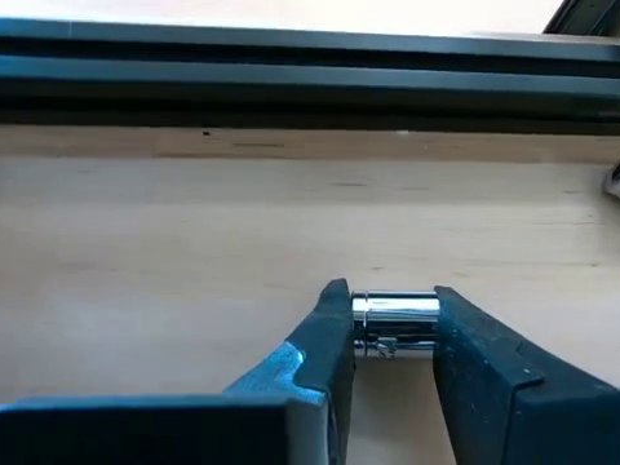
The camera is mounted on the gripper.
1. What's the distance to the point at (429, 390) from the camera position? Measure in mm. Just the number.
97
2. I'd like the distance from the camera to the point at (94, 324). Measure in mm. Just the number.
101
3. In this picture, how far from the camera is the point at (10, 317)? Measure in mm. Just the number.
101
